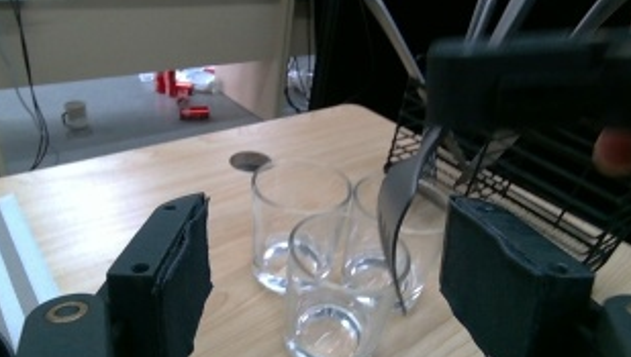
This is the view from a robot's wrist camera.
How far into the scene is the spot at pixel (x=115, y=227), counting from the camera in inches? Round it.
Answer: About 15 inches
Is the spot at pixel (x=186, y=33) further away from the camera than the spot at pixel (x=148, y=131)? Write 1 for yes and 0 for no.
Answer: 0
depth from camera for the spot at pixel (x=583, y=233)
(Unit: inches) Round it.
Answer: About 18 inches
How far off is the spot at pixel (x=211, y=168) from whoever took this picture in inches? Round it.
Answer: About 19 inches
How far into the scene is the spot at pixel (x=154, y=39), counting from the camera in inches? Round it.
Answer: About 63 inches
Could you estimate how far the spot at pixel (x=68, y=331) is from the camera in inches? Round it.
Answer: About 2 inches
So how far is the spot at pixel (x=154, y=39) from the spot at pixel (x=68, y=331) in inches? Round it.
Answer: About 67 inches
